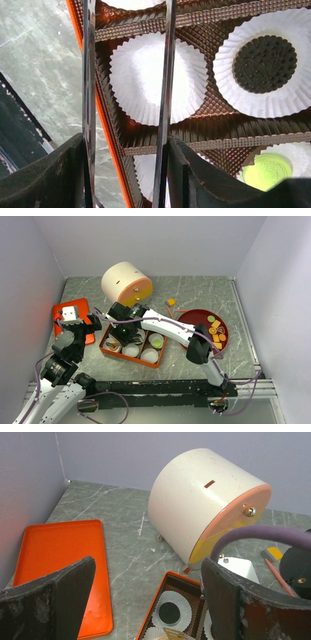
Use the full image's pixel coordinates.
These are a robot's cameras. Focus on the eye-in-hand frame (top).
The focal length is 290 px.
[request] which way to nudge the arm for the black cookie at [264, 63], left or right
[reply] Right.
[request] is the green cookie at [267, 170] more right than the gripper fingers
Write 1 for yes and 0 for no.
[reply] 1
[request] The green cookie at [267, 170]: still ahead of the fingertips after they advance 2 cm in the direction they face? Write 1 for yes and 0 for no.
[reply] 1
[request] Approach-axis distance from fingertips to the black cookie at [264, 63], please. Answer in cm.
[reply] 9.4 cm.
